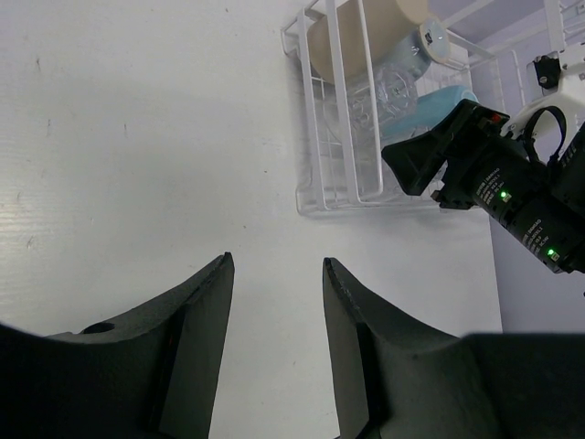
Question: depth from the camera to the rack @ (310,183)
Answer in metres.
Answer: 0.49 m

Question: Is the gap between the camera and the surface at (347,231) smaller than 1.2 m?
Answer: Yep

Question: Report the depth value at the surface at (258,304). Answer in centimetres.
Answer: 42 cm

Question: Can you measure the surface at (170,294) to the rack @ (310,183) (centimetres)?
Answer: 40 cm

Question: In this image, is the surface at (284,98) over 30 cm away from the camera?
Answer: Yep

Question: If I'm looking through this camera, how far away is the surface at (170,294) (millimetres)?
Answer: 100 mm

